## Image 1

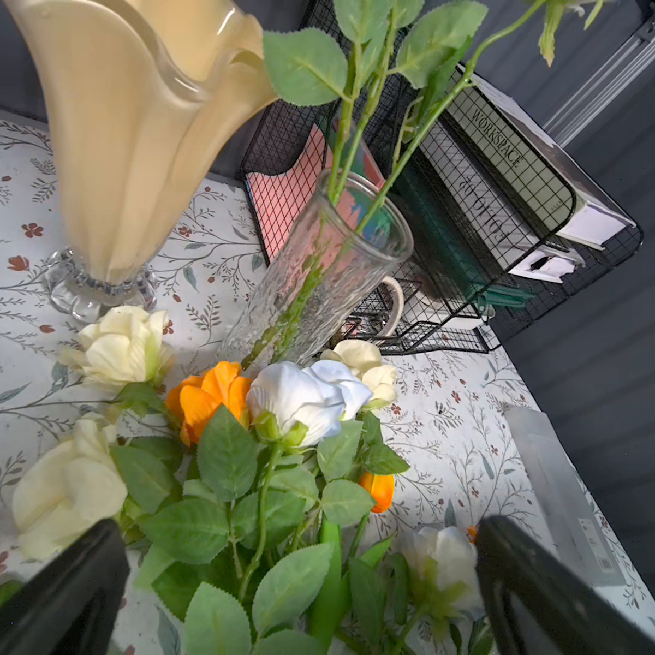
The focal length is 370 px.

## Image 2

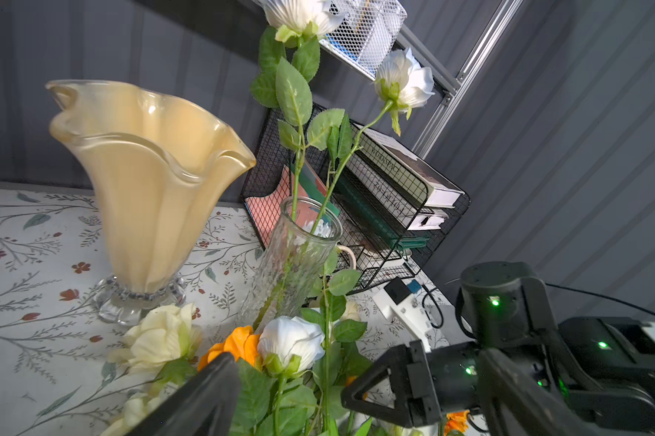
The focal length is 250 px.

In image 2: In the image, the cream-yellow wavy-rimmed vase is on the left.
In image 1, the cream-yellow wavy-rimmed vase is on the left.
